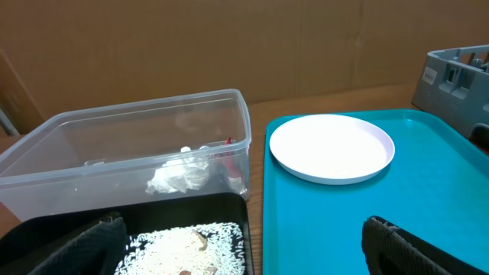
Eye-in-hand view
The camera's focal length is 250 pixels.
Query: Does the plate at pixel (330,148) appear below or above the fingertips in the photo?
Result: The plate at pixel (330,148) appears above the fingertips in the photo.
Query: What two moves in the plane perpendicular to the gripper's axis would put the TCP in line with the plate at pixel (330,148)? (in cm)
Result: Move 13.9 centimetres right and 12.1 centimetres down.
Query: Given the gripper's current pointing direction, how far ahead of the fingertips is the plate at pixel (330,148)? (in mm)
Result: That'd be 287 millimetres.
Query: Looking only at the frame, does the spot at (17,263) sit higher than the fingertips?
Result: No.
